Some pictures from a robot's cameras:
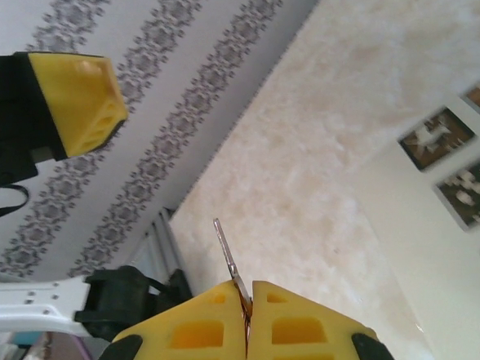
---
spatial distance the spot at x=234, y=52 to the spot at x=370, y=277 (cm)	54
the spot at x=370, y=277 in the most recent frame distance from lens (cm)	30
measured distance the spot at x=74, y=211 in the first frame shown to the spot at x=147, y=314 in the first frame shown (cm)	36
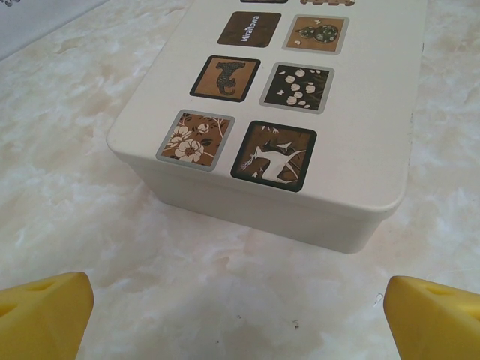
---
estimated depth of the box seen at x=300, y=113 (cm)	17
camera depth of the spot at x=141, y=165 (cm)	19
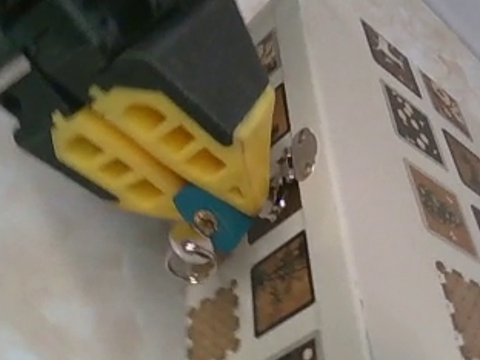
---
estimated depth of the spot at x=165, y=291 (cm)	30
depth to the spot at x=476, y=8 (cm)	67
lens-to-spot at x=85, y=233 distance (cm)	31
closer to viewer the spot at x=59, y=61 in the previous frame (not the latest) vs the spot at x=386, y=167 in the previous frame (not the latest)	spot at x=386, y=167 in the previous frame (not the latest)
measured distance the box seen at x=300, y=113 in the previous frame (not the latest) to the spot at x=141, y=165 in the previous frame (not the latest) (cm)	10
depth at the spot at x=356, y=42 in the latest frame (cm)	28
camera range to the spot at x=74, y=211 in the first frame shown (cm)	67
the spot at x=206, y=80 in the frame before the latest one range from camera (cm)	20
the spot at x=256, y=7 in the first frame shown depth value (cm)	66
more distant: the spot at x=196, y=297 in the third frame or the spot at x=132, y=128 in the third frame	spot at x=196, y=297 in the third frame
